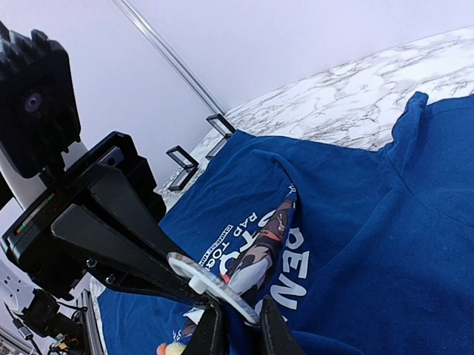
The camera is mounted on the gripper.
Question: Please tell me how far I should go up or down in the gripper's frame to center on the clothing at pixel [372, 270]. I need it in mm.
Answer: Go 39 mm down.

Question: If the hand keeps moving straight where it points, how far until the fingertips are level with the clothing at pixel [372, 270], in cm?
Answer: I'd say 5.0 cm.

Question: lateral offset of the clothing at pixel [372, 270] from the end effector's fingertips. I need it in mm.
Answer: Probably 96 mm right.

